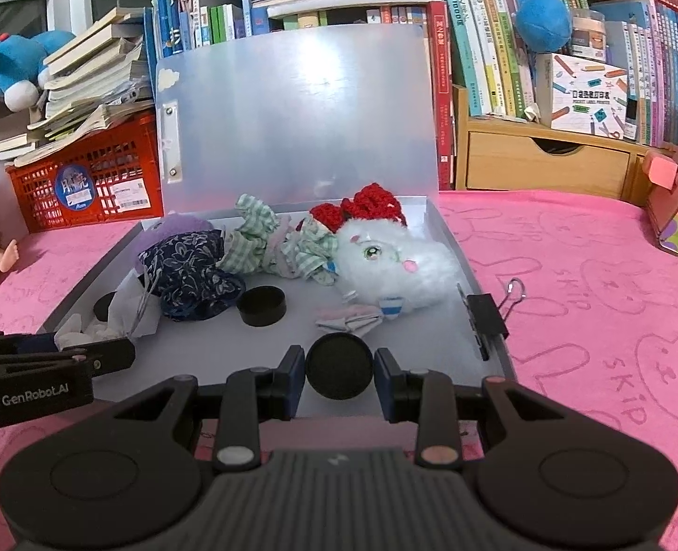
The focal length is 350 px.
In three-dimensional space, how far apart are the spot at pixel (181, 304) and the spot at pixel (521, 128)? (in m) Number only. 0.391
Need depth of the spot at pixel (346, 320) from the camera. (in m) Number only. 0.201
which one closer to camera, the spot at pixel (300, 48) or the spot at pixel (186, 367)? spot at pixel (186, 367)
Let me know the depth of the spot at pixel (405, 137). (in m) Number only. 0.349
